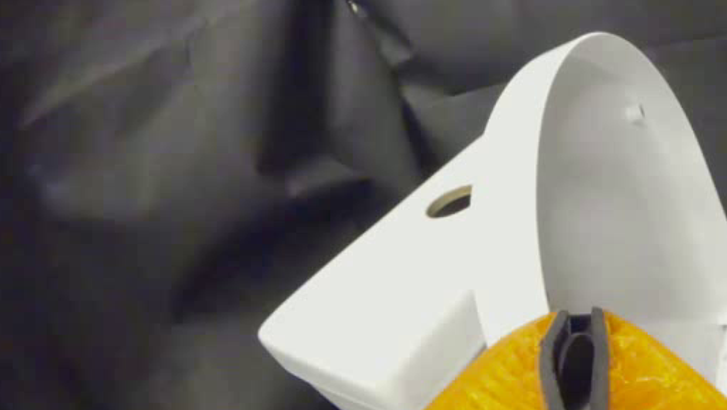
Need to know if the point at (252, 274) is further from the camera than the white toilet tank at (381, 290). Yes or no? Yes
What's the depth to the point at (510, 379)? I'd estimate 103 millimeters.
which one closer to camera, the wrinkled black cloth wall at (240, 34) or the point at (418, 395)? The point at (418, 395), I think.
